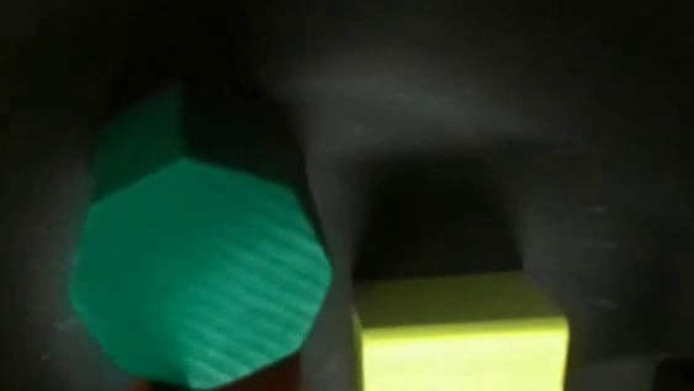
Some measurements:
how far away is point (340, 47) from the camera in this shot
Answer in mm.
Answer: 146 millimetres.
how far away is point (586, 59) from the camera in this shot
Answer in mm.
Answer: 139 millimetres.
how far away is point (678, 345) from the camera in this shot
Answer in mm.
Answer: 170 millimetres.
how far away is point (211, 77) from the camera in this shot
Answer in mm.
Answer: 145 millimetres.
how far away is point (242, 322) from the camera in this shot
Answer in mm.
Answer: 127 millimetres.
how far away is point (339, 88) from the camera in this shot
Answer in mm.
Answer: 155 millimetres.
